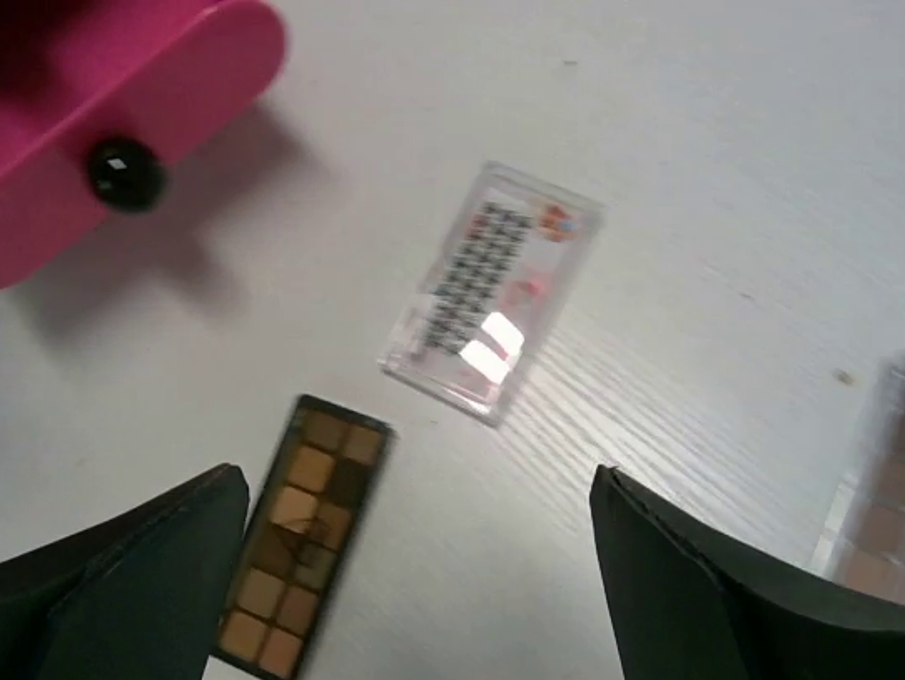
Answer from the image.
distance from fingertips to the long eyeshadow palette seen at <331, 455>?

about 17.6 cm

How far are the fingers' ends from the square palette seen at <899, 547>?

about 23.9 cm

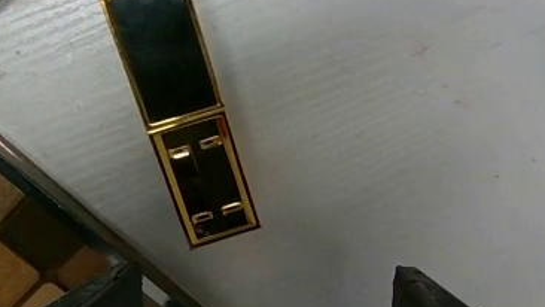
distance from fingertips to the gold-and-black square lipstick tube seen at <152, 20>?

about 7.3 cm

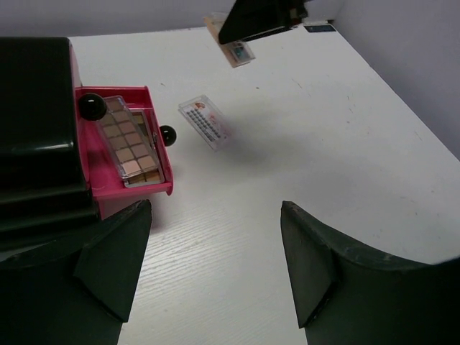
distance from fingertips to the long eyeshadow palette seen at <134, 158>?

about 24.4 cm

